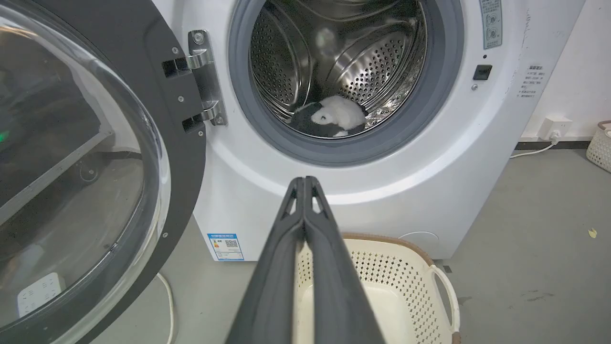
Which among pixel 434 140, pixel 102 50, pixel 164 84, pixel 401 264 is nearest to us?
pixel 102 50

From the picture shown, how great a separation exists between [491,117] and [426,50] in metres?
0.15

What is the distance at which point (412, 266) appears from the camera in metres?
0.49

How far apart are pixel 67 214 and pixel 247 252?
382 millimetres

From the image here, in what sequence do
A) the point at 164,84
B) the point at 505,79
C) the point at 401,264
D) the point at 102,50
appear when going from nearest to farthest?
1. the point at 102,50
2. the point at 164,84
3. the point at 505,79
4. the point at 401,264

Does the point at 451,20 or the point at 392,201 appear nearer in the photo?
the point at 451,20

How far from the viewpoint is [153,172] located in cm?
23.3

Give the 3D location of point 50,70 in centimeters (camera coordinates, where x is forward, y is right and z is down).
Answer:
(18.7, -21.4, -8.2)

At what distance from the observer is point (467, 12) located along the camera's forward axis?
0.29 meters

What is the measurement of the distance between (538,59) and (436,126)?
156 millimetres

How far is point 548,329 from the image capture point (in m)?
0.46

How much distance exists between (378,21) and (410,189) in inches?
19.21

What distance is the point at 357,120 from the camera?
0.60 m

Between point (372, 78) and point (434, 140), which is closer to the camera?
point (434, 140)

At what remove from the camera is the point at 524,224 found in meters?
0.69

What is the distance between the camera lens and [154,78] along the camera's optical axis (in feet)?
0.86

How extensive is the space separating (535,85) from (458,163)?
15.5 cm

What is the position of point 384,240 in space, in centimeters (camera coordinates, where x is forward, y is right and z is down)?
(49.8, 17.5, 15.8)

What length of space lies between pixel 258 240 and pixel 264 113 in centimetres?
30.5

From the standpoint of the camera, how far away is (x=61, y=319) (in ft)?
0.71

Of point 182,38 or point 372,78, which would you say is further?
point 372,78

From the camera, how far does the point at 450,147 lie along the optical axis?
0.41 metres

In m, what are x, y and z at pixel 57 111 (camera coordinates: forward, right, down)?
(0.205, -0.225, -0.051)
